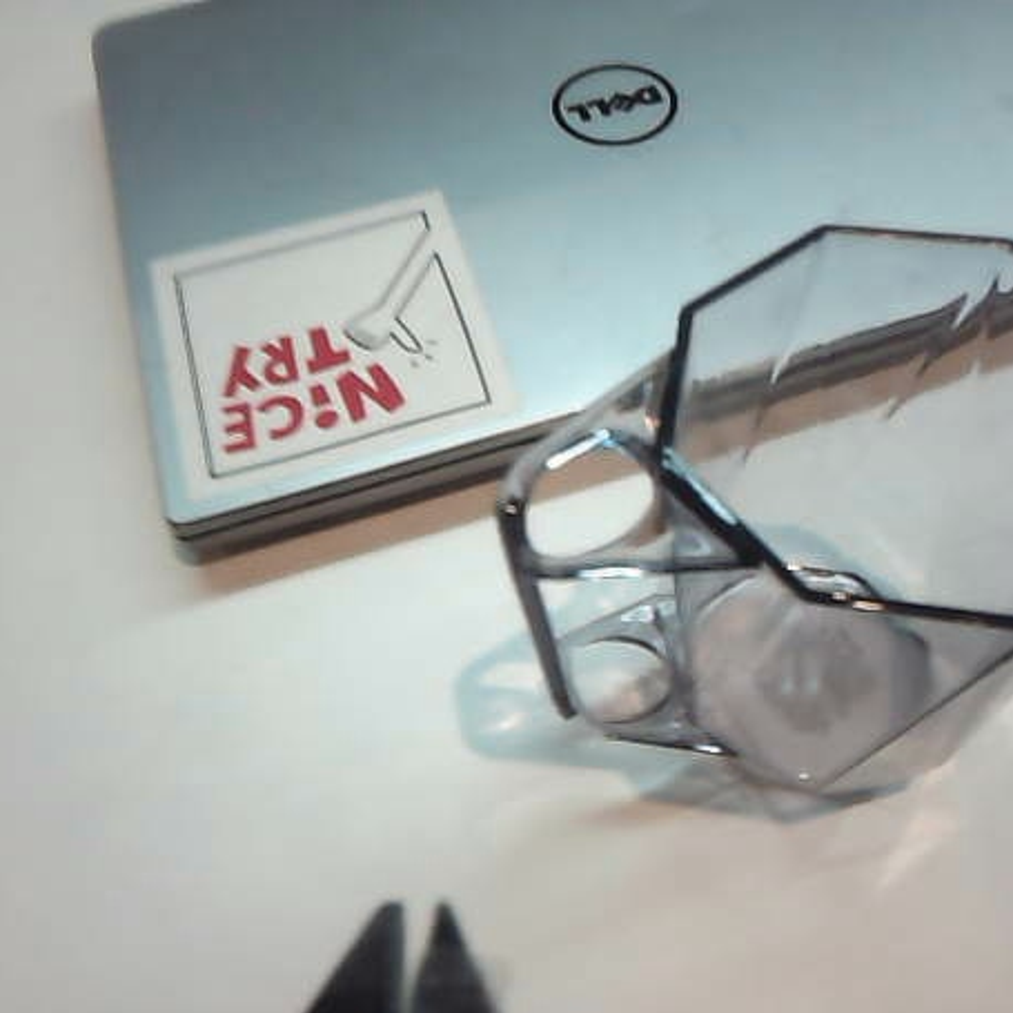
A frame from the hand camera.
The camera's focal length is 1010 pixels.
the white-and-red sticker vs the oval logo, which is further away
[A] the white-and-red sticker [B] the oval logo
[B] the oval logo
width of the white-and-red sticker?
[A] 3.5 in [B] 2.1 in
[A] 3.5 in
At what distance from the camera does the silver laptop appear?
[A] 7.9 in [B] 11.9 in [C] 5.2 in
[B] 11.9 in
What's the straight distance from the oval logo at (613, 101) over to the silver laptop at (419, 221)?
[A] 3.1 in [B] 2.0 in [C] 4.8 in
[A] 3.1 in
